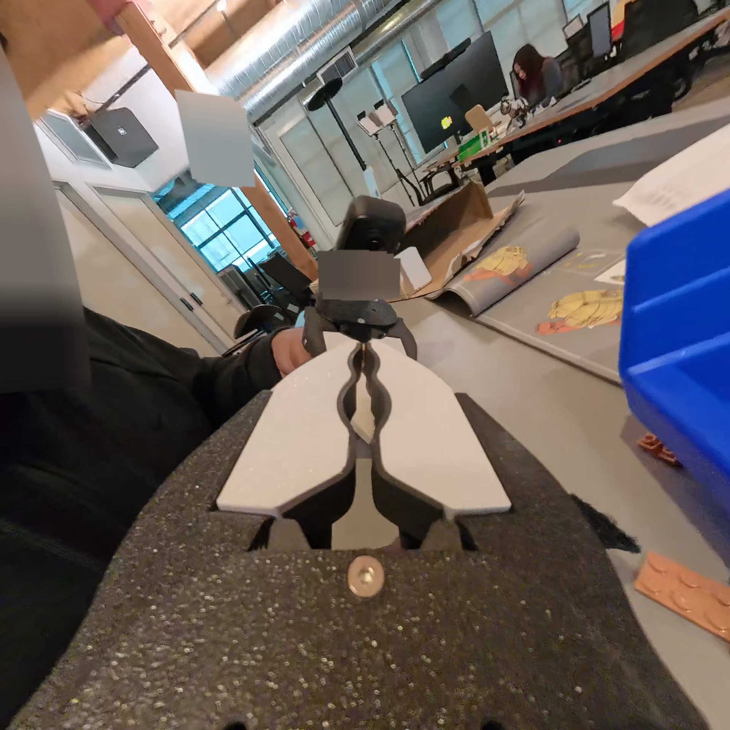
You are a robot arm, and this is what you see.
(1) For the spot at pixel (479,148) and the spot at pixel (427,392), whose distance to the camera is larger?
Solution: the spot at pixel (479,148)
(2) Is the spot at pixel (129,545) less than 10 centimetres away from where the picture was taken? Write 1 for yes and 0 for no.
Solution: 1
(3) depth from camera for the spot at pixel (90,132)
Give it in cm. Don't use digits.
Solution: three hundred twenty-one centimetres
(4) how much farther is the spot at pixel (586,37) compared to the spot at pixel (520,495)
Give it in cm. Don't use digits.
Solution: two hundred seventy-nine centimetres
